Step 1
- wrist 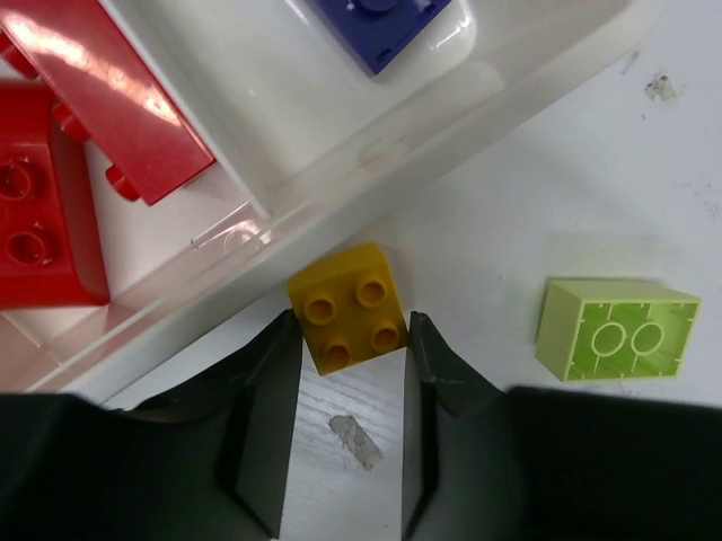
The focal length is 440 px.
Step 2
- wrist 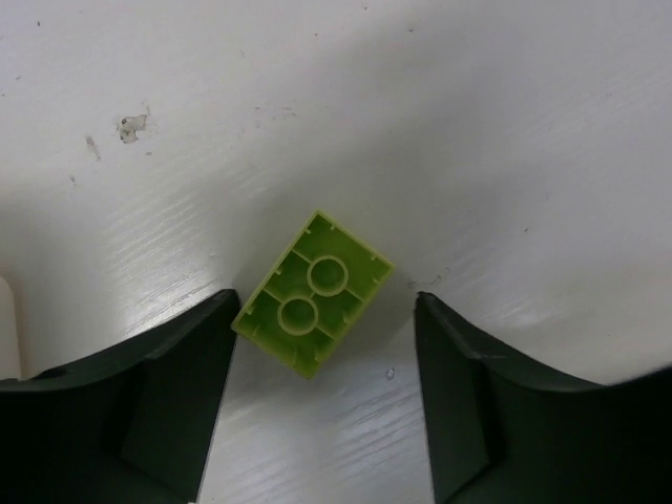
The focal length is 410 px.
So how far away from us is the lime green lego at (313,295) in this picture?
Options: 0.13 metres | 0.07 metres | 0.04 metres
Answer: 0.13 metres
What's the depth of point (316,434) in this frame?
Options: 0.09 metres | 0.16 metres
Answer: 0.16 metres
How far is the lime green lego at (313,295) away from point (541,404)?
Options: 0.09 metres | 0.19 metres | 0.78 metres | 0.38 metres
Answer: 0.09 metres
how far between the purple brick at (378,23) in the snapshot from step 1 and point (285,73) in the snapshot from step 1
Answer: 0.03 metres.
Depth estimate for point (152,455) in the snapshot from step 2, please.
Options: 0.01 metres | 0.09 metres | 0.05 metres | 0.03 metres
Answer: 0.09 metres
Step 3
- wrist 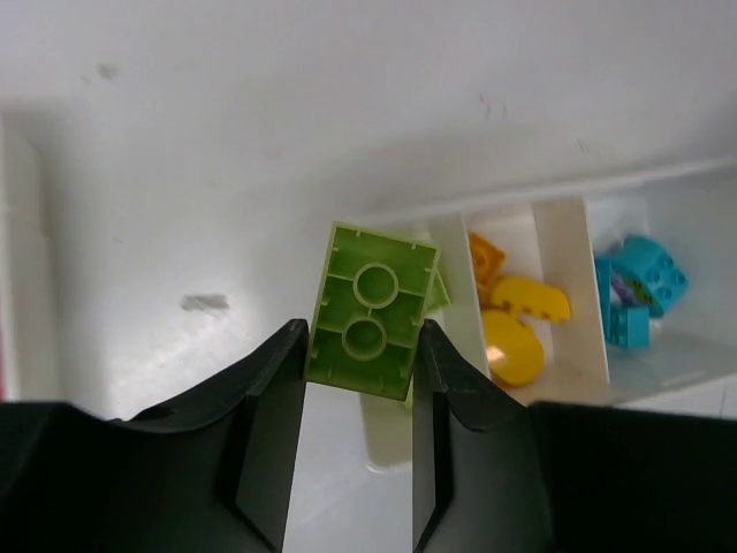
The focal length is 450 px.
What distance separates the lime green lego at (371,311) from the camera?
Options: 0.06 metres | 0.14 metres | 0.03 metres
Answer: 0.14 metres
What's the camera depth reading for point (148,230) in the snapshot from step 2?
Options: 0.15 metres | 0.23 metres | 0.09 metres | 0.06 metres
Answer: 0.15 metres
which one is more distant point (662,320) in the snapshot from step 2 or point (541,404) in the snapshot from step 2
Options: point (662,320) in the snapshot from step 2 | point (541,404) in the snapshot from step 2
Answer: point (662,320) in the snapshot from step 2
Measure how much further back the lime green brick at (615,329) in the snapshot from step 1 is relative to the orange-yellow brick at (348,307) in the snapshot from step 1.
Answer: 0.02 metres.
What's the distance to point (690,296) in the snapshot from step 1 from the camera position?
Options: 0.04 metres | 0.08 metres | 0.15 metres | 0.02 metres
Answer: 0.15 metres
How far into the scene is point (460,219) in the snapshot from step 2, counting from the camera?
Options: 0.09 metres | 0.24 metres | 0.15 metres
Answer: 0.15 metres
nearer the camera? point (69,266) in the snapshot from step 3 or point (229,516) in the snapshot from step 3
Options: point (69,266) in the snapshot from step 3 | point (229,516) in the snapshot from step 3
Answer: point (229,516) in the snapshot from step 3
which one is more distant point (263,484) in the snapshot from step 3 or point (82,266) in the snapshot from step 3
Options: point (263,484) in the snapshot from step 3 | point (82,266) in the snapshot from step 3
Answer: point (82,266) in the snapshot from step 3
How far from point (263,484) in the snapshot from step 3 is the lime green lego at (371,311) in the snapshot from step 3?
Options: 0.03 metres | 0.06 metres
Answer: 0.06 metres
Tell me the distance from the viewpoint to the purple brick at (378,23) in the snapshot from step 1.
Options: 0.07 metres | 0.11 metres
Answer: 0.11 metres
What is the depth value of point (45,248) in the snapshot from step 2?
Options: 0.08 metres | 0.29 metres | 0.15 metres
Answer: 0.15 metres
